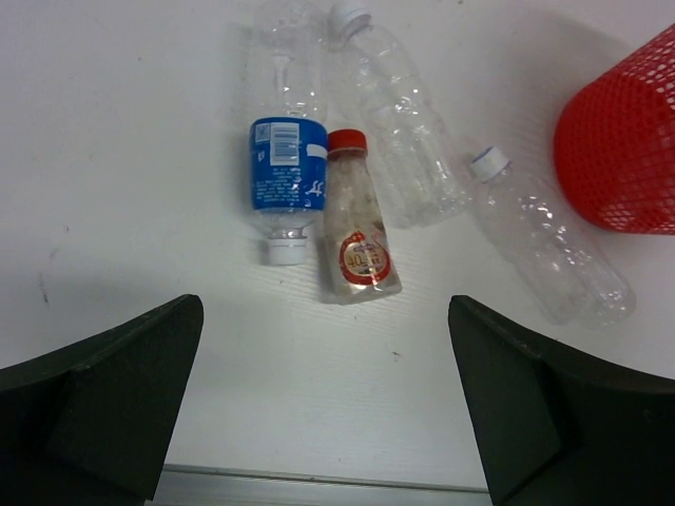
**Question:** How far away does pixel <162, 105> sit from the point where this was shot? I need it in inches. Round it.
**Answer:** Roughly 13in from the viewpoint.

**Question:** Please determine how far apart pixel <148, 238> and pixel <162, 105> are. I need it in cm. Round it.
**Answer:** Approximately 11cm.

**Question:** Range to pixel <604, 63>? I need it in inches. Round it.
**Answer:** 19in, roughly.

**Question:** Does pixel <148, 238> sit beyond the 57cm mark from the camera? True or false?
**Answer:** false

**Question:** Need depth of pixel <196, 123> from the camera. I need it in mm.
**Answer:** Roughly 349mm.

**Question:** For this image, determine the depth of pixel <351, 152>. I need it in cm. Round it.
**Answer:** Roughly 35cm.

